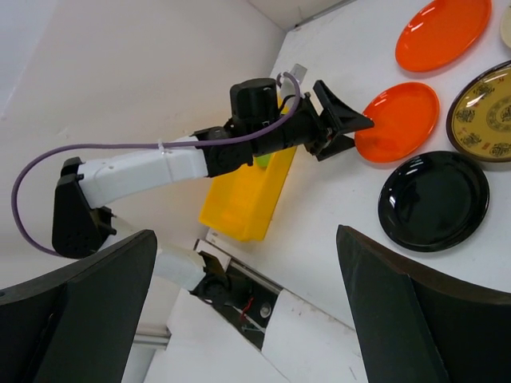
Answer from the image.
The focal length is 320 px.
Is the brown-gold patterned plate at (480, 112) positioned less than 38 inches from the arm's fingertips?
yes
